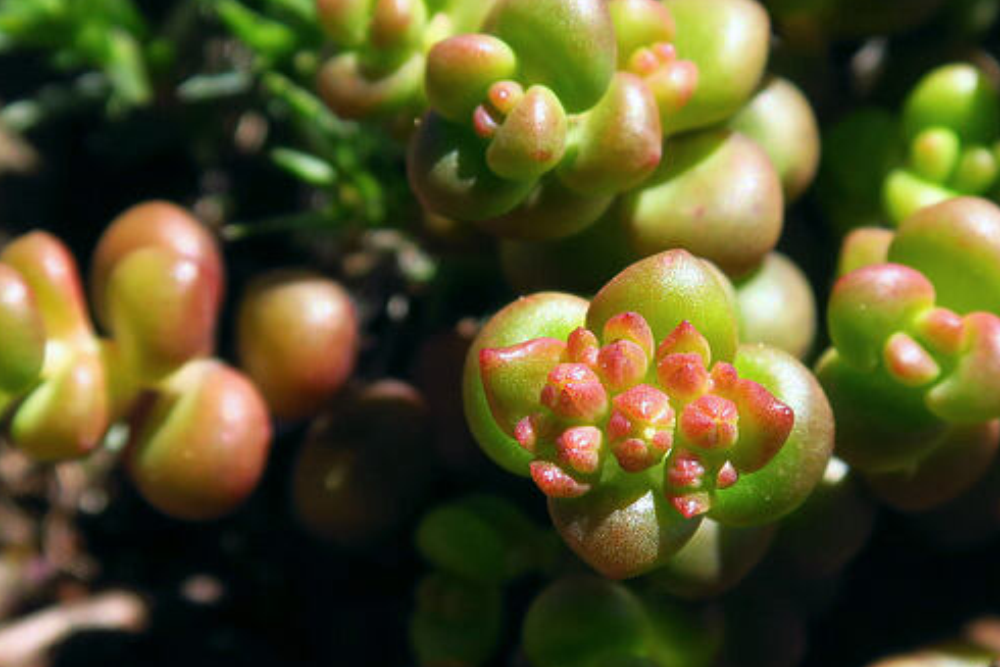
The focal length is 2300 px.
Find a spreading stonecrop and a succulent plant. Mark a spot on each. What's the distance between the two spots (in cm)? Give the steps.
Spreading stonecrop: at (566, 100), depth ≈ 8.9 cm
Succulent plant: at (123, 364), depth ≈ 9.8 cm
Gap across the image ≈ 2.1 cm
Depth gap = 9.8 − 8.9 = 0.9 cm
Distance = √(gap across the image² + depth gap²) = √(2.1² + 0.9²) = 2.3 cm
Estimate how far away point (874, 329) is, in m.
0.09
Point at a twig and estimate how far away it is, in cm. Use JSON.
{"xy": [3, 645], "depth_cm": 10.7}
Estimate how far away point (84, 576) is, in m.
0.11
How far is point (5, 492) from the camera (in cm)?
11.3
